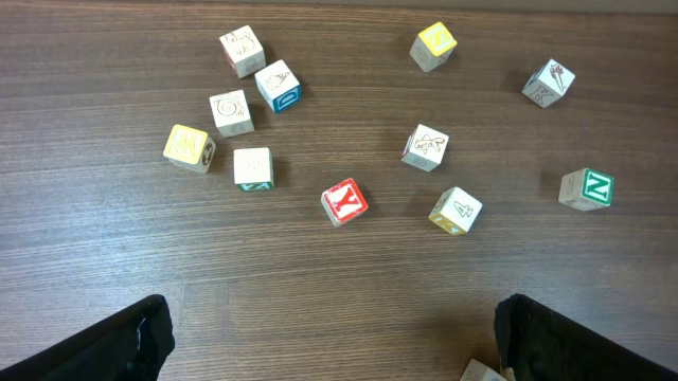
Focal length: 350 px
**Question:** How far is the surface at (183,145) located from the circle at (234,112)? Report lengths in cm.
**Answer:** 5.1

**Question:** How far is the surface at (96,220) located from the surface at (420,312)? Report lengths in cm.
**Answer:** 29.6

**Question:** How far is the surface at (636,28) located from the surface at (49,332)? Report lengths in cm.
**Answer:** 67.4

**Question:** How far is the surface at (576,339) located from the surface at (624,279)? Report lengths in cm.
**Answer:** 35.2

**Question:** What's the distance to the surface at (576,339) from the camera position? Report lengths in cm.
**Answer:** 6.9

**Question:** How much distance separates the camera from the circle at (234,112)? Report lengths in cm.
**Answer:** 30.0

